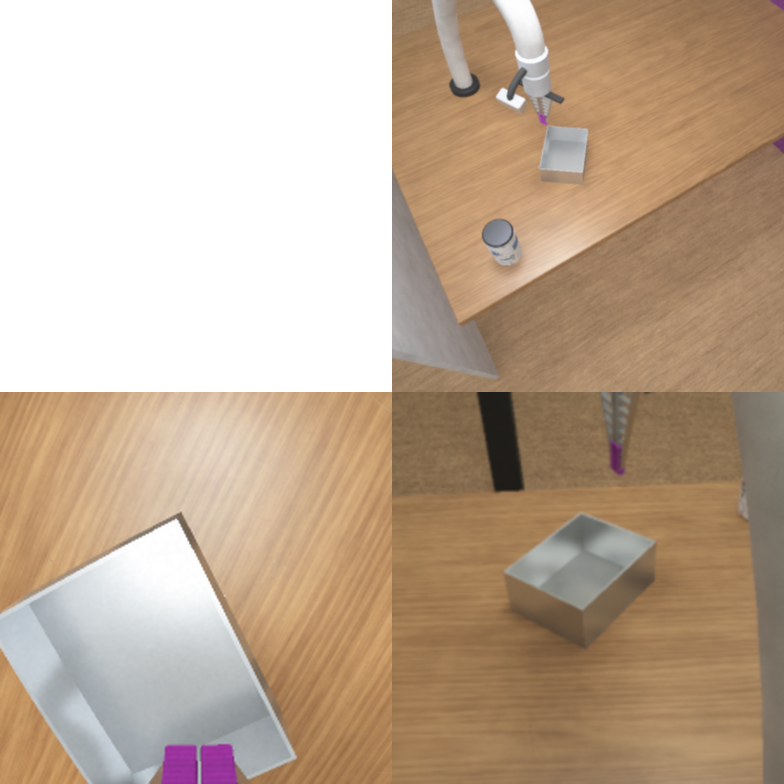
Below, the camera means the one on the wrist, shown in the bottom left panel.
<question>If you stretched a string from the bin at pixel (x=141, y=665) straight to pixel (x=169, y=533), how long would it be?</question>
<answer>0.082 m.</answer>
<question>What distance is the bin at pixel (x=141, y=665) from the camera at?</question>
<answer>0.308 m.</answer>
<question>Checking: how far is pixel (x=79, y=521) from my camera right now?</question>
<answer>0.292 m.</answer>
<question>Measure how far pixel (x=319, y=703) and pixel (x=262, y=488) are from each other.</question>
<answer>0.141 m.</answer>
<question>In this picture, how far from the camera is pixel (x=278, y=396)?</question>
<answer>0.276 m.</answer>
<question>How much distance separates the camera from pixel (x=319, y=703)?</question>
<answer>0.316 m.</answer>
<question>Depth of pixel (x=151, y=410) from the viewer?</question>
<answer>0.279 m.</answer>
